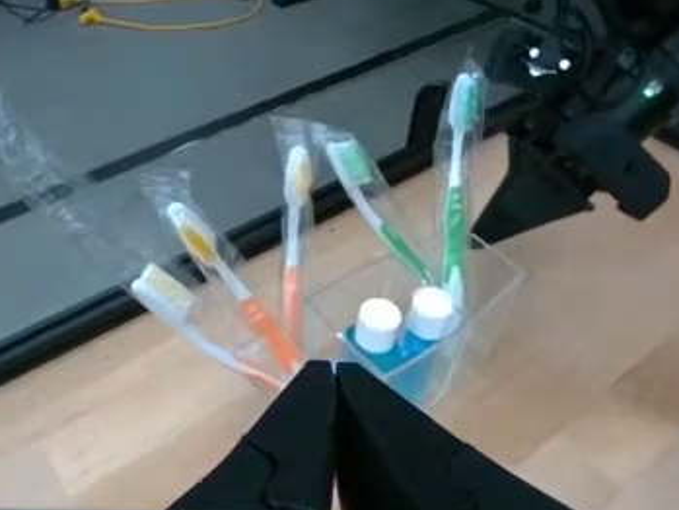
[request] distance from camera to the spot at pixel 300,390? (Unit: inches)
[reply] 3.5 in
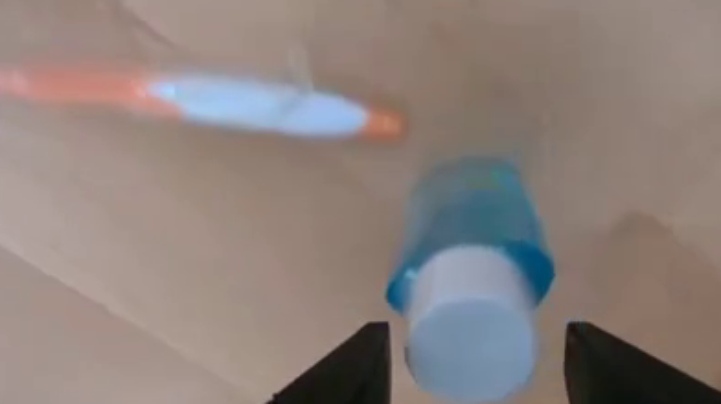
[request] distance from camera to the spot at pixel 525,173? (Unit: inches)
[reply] 6.9 in
